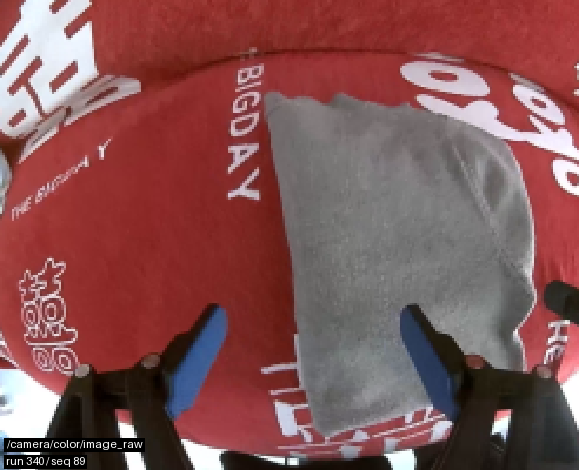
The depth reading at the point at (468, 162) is 18.3 cm.
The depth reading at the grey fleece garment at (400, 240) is 17.5 cm.
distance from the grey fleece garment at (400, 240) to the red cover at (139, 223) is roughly 26.4 cm
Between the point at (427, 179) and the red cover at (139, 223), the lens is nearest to the point at (427, 179).
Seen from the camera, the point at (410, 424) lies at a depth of 20.4 cm.
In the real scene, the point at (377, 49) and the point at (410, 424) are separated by 44.9 cm, point to point.
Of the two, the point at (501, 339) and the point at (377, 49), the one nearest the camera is the point at (501, 339).
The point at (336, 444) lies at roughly 21.6 cm from the camera.
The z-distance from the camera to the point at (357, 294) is 16.9 cm.
